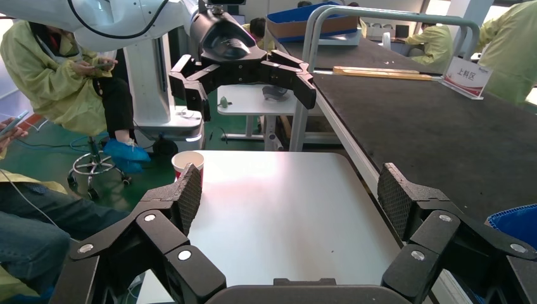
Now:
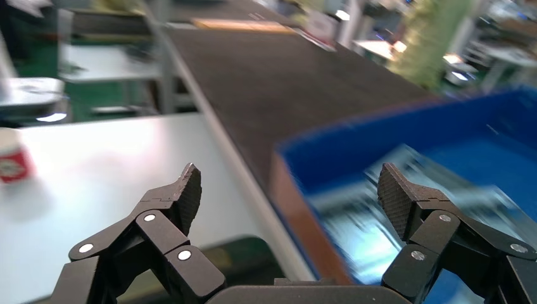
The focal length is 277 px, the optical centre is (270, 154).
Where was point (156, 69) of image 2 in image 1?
[289, 107]
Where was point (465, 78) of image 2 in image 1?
out of view
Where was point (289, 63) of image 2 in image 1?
[437, 114]
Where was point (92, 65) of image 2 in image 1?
[235, 100]
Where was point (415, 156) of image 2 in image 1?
out of view
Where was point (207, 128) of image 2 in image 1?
[341, 170]
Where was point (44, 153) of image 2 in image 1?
[209, 174]
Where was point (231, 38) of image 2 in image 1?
[371, 85]
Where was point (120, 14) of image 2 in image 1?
hidden
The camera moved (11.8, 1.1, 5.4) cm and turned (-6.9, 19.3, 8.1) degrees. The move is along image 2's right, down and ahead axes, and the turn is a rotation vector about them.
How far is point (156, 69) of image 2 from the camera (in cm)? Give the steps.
In image 1: (289, 107)
Lens distortion: small
Without the rotation = (289, 107) rotated by (6.9, -19.3, -8.1) degrees = (183, 74)
Shift in x = 183 - 156 = 27 px
Pixels from centre = 183 - 270 = -87 px
Depth = (focal length × move right - pixels from centre × move ahead) / shift = (277 × 11.8 - (-87) × 5.4) / 27 = (3268.6 - (-469.8)) / 27 = 3738.4 / 27 = 138.5 cm
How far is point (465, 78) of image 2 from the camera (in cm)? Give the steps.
In image 1: out of view, so can't triangulate
Estimated depth ≈ 347.3 cm
